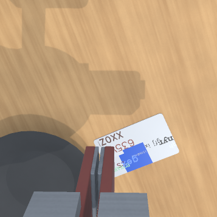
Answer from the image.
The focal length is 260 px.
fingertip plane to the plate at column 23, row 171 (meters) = 0.17
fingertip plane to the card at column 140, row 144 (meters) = 0.17
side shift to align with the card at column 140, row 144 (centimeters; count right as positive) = +3
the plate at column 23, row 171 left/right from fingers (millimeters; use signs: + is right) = -109
